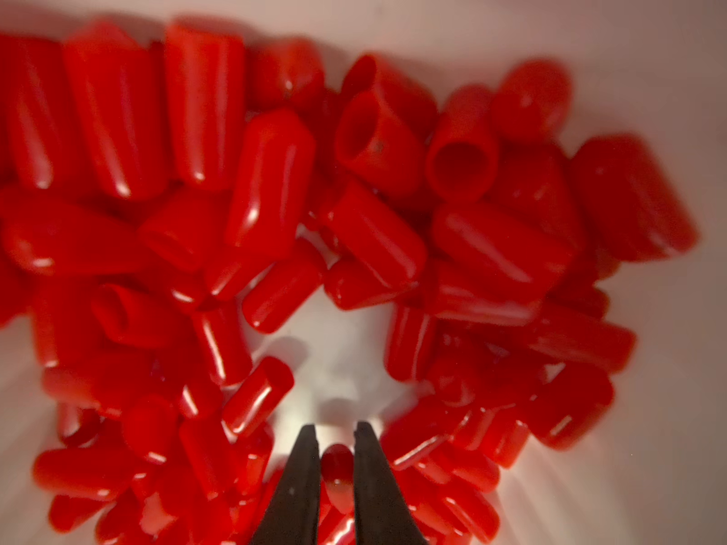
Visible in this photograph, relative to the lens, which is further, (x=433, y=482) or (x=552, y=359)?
(x=433, y=482)

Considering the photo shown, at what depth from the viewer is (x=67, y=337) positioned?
57 millimetres

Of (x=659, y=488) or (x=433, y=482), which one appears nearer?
(x=659, y=488)

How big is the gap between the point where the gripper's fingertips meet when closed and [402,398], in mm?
25

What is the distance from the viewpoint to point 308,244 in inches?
2.82

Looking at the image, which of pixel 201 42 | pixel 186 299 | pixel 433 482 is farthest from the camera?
pixel 433 482

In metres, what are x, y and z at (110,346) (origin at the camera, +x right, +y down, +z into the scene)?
(-0.057, 0.016, 0.064)

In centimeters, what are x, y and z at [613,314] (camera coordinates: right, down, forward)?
(5.9, 0.9, 8.0)

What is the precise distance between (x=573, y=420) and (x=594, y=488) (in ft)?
0.061

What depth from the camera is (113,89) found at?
41 mm

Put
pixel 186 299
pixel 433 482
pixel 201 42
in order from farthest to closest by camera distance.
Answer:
pixel 433 482 → pixel 186 299 → pixel 201 42

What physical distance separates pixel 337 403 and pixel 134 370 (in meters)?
0.057

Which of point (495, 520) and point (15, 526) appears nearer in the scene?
point (15, 526)

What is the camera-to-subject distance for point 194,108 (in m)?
0.045

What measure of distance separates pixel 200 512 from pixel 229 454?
0.022 meters

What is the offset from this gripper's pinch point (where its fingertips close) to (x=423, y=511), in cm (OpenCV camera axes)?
(2.9, 2.7, 1.2)

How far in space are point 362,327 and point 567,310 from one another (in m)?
0.048

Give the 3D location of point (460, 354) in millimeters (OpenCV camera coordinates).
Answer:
(24, 20, 81)

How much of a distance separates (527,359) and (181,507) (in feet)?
0.336

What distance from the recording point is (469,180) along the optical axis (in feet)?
0.183

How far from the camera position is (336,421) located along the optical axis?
10.0cm

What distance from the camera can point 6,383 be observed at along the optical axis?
0.064m

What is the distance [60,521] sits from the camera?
80mm

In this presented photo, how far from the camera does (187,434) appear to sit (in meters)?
0.085

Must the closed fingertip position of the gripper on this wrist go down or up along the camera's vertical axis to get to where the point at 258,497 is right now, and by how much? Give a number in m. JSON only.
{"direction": "down", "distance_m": 0.023}

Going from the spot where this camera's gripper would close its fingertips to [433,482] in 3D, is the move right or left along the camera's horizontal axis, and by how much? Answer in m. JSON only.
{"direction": "right", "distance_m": 0.033}
